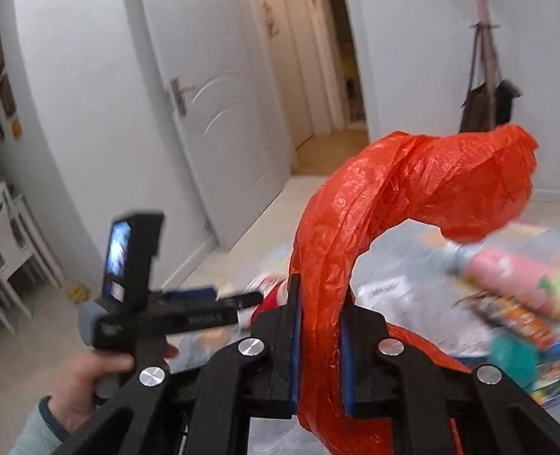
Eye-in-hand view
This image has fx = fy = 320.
Is point (252, 392) located more distant from the camera compared to the orange plastic bag at (404, 194)? Answer yes or no.
Answer: no
Which one is less deep in the scene, point (468, 115) or point (399, 370)?
Answer: point (399, 370)
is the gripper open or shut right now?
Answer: mostly closed, pinching something
Is point (546, 272) in front of point (281, 115), as seen from the camera? Answer yes or no.
Answer: yes
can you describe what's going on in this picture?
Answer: a black gripper is holding up a crinkly red-orange piece of plastic in an indoor room with pale walls. behind it there's a surface with a mix of colorful items, and a white door stands open at the back. on the left, a person's hand is holding a black device with a small screen.
Give the depth of point (208, 194) relative to the camera.
Answer: about 177.3 cm
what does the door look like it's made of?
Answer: it looks like painted wood or metal with a smooth white finish.
